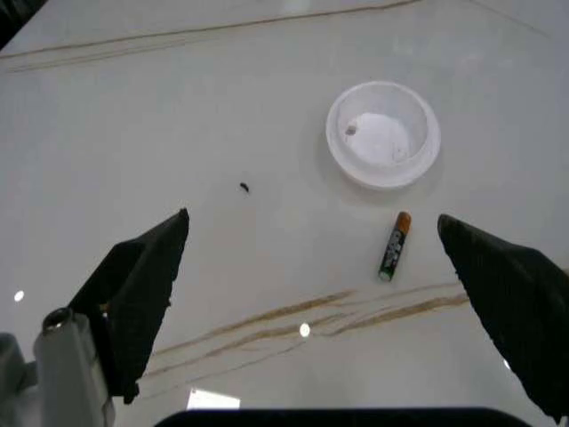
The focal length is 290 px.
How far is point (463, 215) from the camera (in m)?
0.203
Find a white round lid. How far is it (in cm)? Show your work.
Location: (383, 133)
Edge pixels: (342, 94), (422, 174)
Span in pixels = √((422 − 342)² + (174 − 94)²) = 113 px
Actual span ≈ 8.7 cm
Depth = focal length × actual span / span in pixels = 290 × 8.7 / 113 = 22.3 cm
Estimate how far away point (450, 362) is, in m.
0.165
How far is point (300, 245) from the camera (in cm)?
21.2
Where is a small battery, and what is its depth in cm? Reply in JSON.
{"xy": [393, 246], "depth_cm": 19.5}
